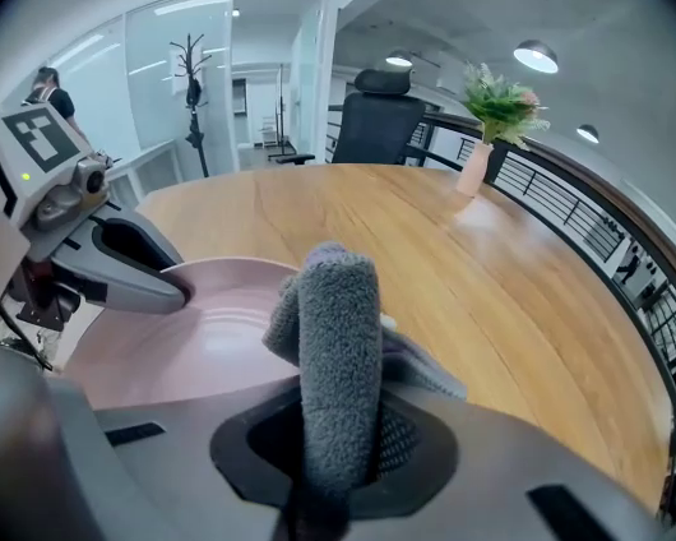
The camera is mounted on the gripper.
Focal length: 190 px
Give the depth of the cloth at (339, 338) relative to the camera. Answer in centimetres. Leave out the unit. 6.5
Camera-to-point (367, 239) range, in centimetres? Leave out the unit. 23.0
Point (235, 276): how much farther than point (231, 417), in centimetres? Leave out the unit. 9.5
If you measured from the camera, would point (433, 257) or point (380, 180) be closer? point (433, 257)
Depth to point (193, 254), please. Answer in centimetres. Leave out the unit. 19.2
how far away is point (325, 396) from the camera in this shot
Answer in centimetres. Leave out the unit. 5.9
